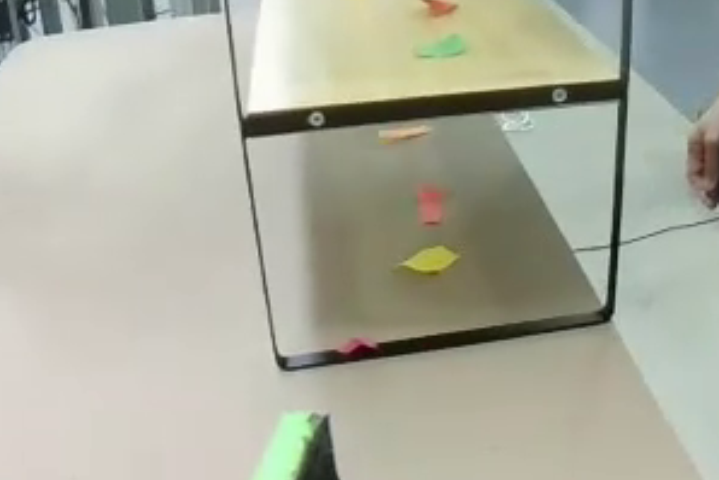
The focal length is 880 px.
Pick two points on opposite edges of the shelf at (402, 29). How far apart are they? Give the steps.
Actual size ≈ 19.4 cm
Edges: (254, 45), (566, 13)
Apparent size = sqrt((566 - 254)^2 + (45 - 13)^2) = 314 px
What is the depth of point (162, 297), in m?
0.576
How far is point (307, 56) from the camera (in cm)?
50.4
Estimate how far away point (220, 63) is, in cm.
99.8
